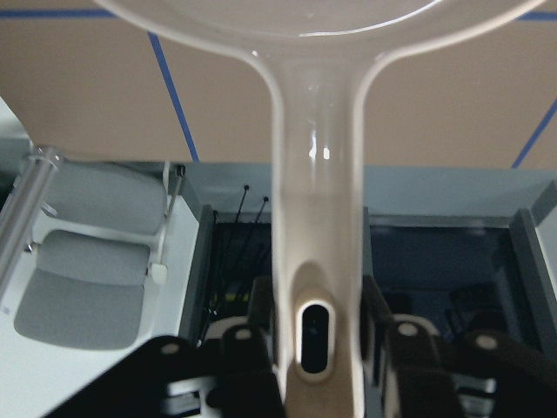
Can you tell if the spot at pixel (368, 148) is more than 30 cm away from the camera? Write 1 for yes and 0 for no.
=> 1
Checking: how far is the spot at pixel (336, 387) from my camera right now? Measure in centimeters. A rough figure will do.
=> 14 cm
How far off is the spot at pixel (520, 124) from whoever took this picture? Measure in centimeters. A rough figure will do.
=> 54 cm
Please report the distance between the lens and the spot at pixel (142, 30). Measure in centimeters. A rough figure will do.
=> 45 cm
